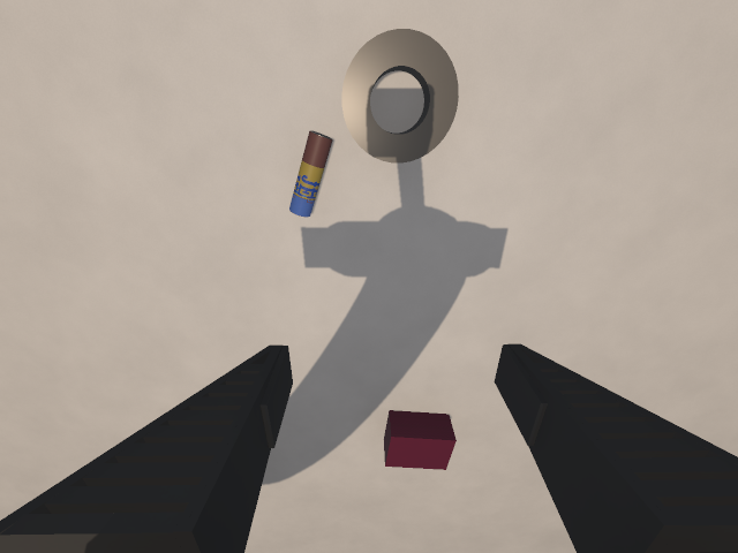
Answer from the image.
The segment joining the battery at x=310, y=173 and the block at x=419, y=440 has a length of 24.3 cm.
Of the two, the block at x=419, y=440 and the point at x=552, y=508, the one nearest the camera is the block at x=419, y=440.
The segment joining the point at x=412, y=138 and the point at x=460, y=324 has a length of 15.1 cm.
